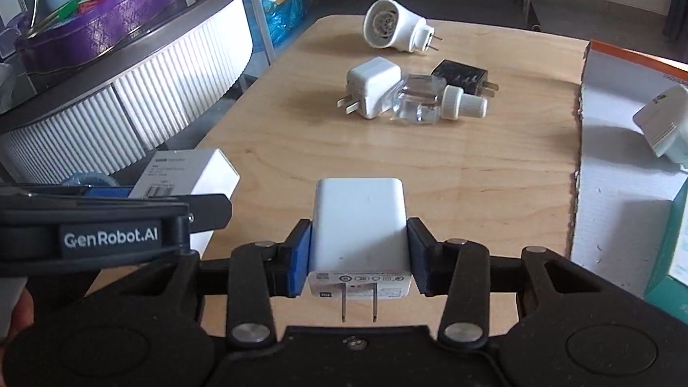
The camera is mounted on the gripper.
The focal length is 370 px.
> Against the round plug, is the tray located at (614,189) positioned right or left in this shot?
right
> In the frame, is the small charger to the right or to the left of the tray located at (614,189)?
left
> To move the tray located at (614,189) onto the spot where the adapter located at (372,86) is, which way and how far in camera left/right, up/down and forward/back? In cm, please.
17.5 to the left, 7.8 up and 7.1 forward
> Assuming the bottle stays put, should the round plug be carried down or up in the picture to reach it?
down
